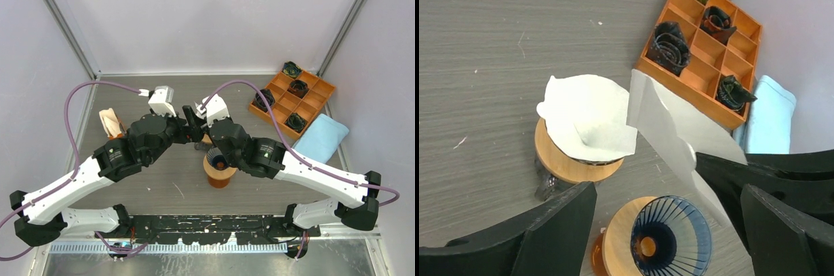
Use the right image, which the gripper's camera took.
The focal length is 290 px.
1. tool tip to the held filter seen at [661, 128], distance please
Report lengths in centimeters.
4.1
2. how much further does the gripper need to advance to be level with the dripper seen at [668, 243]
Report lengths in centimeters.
6.8
